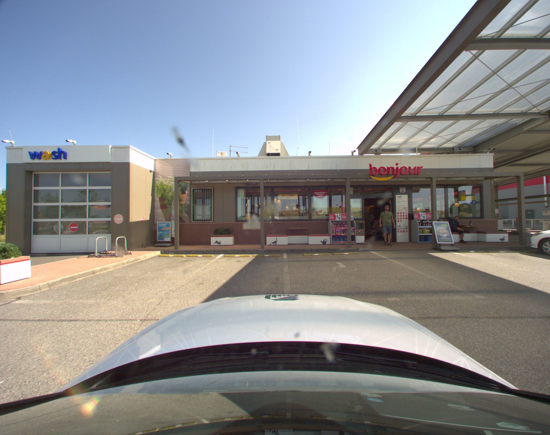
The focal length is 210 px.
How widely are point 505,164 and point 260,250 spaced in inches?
819

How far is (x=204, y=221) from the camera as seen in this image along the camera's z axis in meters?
10.4

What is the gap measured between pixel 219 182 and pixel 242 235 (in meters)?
2.90

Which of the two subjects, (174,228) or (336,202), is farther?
(336,202)

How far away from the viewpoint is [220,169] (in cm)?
1047

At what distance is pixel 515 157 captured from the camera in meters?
14.9

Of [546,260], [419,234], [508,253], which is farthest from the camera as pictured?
[419,234]

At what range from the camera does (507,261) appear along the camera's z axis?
246 inches

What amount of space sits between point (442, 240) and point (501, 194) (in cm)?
3058

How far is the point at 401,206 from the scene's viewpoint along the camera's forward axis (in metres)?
10.4

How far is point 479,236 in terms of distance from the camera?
10.2m

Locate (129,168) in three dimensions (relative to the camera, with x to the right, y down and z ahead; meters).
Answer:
(-6.34, -2.00, 8.71)

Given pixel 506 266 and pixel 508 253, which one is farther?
pixel 508 253

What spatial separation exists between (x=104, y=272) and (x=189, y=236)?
4.70 metres

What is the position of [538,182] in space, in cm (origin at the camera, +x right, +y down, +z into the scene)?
(3003, -385, 2379)

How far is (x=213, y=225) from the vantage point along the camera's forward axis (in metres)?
10.3

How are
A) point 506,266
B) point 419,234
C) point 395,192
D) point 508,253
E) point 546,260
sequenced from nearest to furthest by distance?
point 506,266, point 546,260, point 508,253, point 419,234, point 395,192

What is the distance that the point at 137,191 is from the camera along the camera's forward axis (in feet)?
30.0

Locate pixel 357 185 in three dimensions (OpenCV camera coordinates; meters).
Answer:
(3.95, -1.53, 10.38)

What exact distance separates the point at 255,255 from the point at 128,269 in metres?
3.96

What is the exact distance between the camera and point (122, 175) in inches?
343

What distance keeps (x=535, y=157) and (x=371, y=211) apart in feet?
44.3

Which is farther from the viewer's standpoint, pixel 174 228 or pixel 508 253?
pixel 174 228
